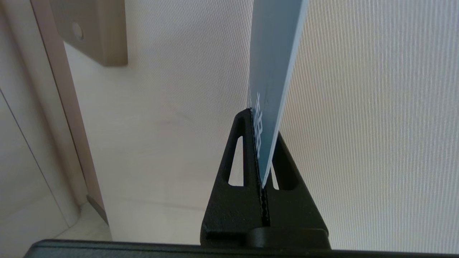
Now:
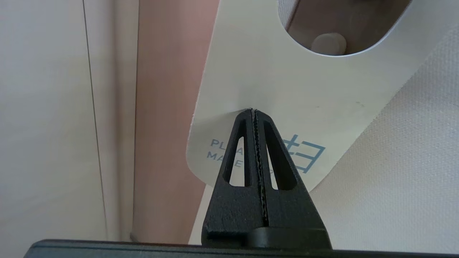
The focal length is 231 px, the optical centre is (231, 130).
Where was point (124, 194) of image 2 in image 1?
[61, 152]
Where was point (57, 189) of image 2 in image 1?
out of view
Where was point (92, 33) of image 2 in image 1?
out of view
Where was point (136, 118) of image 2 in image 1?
[52, 72]
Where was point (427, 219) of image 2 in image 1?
[156, 57]
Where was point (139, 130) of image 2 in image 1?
[58, 84]
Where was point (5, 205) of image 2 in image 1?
out of view
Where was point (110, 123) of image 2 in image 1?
[13, 73]
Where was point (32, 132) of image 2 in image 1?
out of view
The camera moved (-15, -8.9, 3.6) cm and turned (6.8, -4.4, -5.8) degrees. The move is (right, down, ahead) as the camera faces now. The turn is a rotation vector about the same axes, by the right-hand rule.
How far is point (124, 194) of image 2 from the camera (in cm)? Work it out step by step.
Same point in image 1: (61, 152)
Lens distortion: small
Corrected for the turn = (61, 152) rotated by (-6.8, 4.4, 5.8) degrees = (82, 162)
Disparity in x = 82 - 124 = -42 px
Pixels from centre = 82 - 231 = -149 px
Depth = (focal length * move right - pixels from centre * move ahead) / disparity = (231 * (-15) - (-149) * 3.6) / (-42) = (-3465 - (-536.4)) / (-42) = -2928.6 / (-42) = 69.7 cm
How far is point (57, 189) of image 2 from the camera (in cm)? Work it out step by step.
Same point in image 1: out of view, so can't triangulate
Estimated depth: about 48.1 cm
